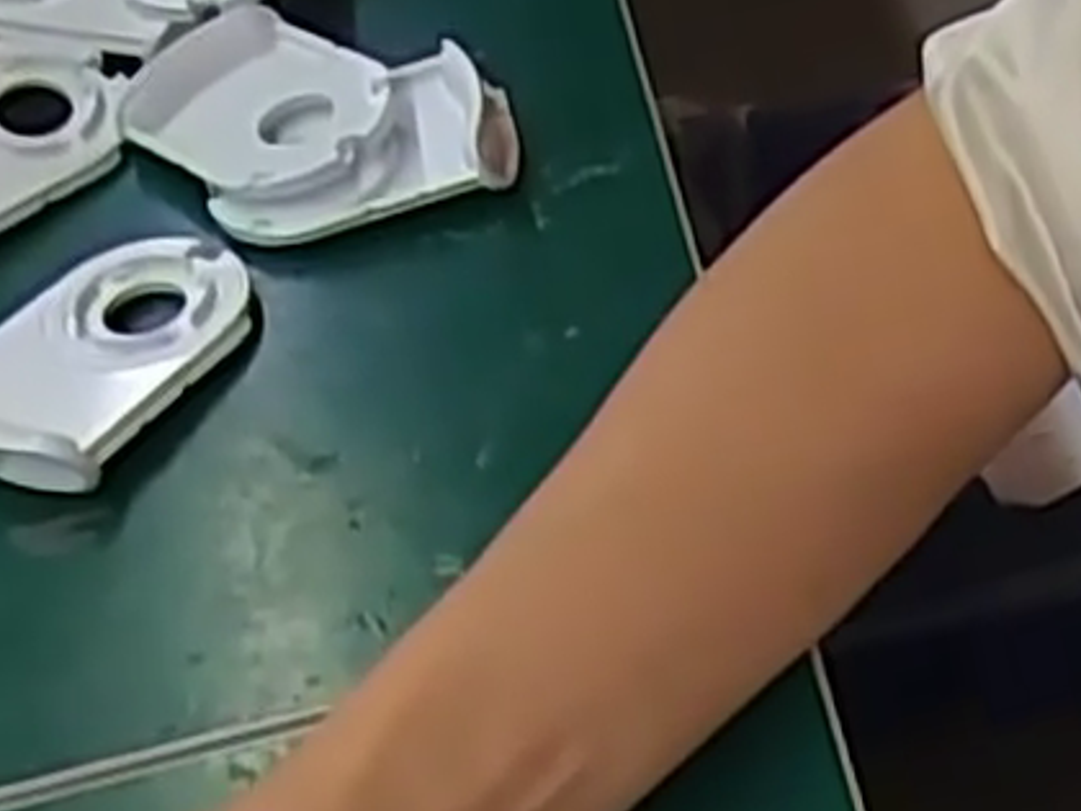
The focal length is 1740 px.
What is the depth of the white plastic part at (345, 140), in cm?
49.4
